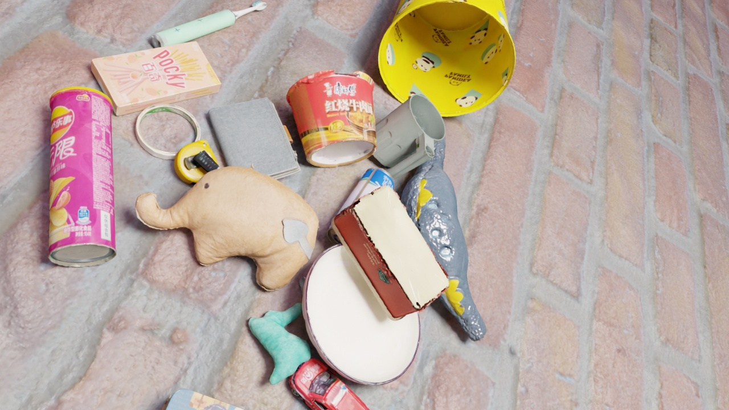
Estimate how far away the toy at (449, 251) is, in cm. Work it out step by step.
Edges: (436, 142), (480, 340)
Actual size across the view ≈ 31.3 cm
Size in pixels = √((480 - 436)² + (340 - 142)²) = 203 px
Focal length ≈ 520 px
Distance = focal length × actual size / size in pixels = 520 × 31.3 / 203 = 80.2 cm
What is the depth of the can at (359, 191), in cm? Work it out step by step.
Edges: (389, 173), (327, 236)
Actual size across the view ≈ 13.3 cm
Size in pixels = √((389 - 327)² + (236 - 173)²) = 88 px
Distance = focal length × actual size / size in pixels = 520 × 13.3 / 88 = 78.6 cm
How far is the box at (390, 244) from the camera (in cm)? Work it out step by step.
Edges: (358, 200), (424, 308)
Actual size across the view ≈ 17.2 cm
Size in pixels = √((424 - 358)² + (308 - 200)²) = 127 px
Distance = focal length × actual size / size in pixels = 520 × 17.2 / 127 = 70.4 cm
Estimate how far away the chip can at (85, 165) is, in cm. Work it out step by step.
Edges: (82, 87), (81, 266)
Actual size across the view ≈ 21.5 cm
Size in pixels = √((82 - 81)² + (266 - 87)²) = 179 px
Distance = focal length × actual size / size in pixels = 520 × 21.5 / 179 = 62.5 cm
